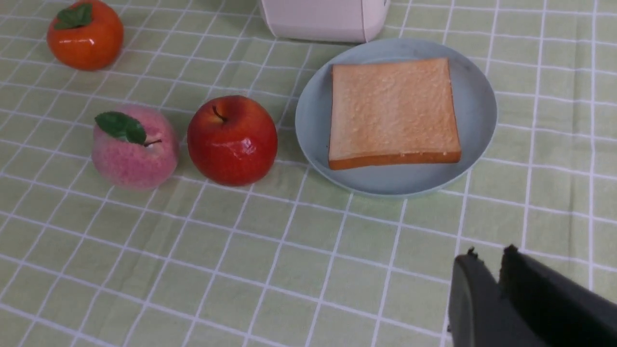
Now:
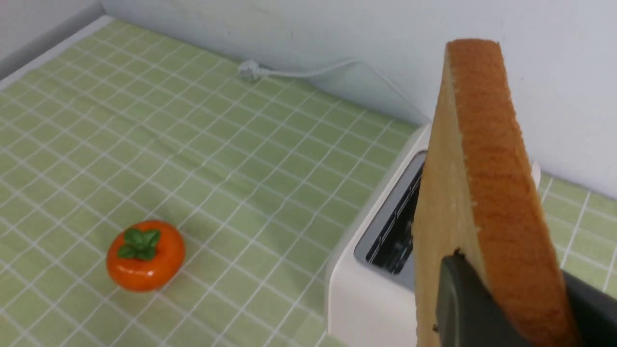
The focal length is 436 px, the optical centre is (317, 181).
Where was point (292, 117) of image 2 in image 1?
out of view
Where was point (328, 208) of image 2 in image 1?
out of view
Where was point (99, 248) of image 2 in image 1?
[42, 61]
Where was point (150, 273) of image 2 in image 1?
[92, 41]
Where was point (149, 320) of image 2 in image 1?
[107, 90]
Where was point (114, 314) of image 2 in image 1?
[73, 97]
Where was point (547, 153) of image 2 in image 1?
out of view
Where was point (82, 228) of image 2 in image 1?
[21, 54]
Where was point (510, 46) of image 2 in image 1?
out of view
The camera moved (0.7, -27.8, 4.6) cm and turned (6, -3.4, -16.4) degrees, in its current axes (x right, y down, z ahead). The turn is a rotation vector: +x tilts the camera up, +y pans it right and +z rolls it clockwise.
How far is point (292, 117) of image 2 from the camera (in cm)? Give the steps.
Match in image 1: out of view, so can't triangulate
Estimated depth ≈ 71.8 cm
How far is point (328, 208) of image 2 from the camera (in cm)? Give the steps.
Match in image 1: out of view, so can't triangulate
Estimated depth ≈ 59.7 cm
